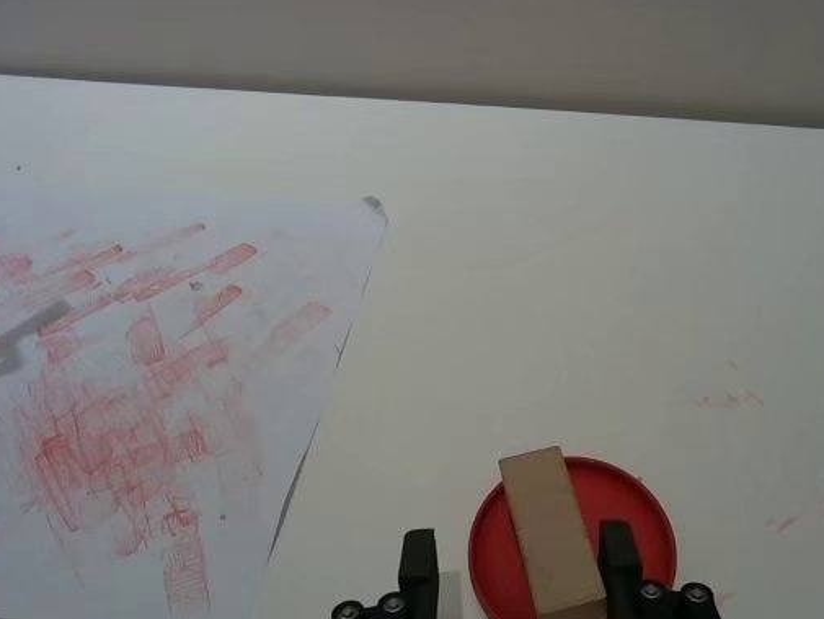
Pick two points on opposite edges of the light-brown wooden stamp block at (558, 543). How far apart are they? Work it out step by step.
Real span ≈ 1.7 cm
Edges: (523, 553), (587, 536)
Span in the image = √((587 - 523)² + (553 - 536)²) = 66 px
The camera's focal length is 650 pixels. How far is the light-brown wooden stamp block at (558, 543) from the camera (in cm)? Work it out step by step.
Depth = focal length · real span / span in the image = 650 · 1.7 / 66 = 16.7 cm
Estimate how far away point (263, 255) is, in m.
0.290
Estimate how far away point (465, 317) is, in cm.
26.8
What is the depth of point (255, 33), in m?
0.349
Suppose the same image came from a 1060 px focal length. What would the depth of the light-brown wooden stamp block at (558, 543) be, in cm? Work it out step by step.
Depth = focal length · real span / span in the image = 1060 · 1.7 / 66 = 27.3 cm
